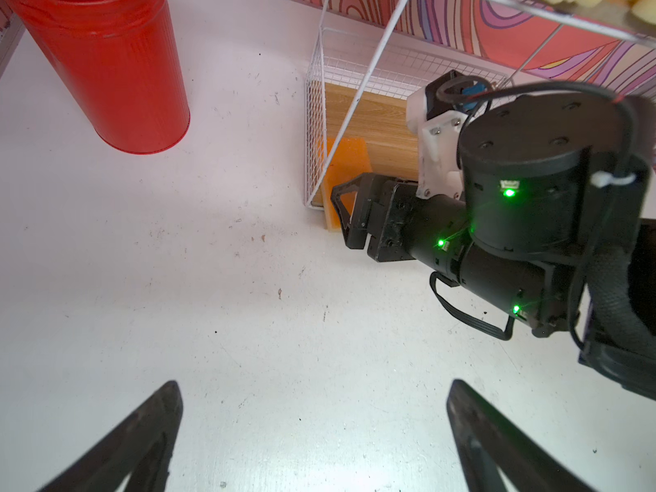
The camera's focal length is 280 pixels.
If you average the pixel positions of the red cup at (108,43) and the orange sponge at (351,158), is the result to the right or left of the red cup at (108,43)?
Right
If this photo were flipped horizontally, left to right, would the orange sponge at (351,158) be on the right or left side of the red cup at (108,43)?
Left
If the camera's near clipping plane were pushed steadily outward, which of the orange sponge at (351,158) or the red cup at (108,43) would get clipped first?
The red cup
